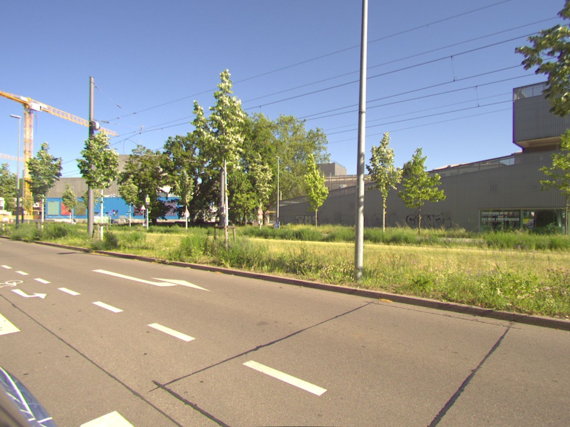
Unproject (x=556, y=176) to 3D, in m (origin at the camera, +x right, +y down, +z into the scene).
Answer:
(19.64, -2.62, 25.00)

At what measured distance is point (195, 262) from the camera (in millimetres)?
10393

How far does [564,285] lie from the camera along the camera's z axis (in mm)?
5648

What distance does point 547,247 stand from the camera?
13.2 metres

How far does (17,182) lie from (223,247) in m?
23.7

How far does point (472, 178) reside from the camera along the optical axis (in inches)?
1351

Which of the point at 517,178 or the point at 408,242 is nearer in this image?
the point at 408,242

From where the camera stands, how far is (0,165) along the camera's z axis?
32.4 meters

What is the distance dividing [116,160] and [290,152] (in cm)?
4352

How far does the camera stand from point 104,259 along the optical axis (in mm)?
12658

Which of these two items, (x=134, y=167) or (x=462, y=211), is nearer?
(x=462, y=211)

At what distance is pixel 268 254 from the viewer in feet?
40.4

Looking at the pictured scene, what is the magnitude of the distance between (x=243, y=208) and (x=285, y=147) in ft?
45.3

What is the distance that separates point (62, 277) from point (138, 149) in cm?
5840

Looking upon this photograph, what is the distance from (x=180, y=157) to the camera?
59.3 m

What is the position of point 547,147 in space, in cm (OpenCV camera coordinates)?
(2485, -606, 3271)

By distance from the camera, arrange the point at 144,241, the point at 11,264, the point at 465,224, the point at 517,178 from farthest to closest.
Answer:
the point at 465,224, the point at 517,178, the point at 144,241, the point at 11,264

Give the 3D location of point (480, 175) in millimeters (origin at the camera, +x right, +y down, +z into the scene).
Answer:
(18997, -3580, 33807)

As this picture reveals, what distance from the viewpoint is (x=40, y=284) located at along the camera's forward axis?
8.15m

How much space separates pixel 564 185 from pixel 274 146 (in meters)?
41.7

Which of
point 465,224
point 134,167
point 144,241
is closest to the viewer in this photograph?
point 144,241

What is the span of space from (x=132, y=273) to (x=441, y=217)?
111 ft

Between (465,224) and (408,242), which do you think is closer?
(408,242)
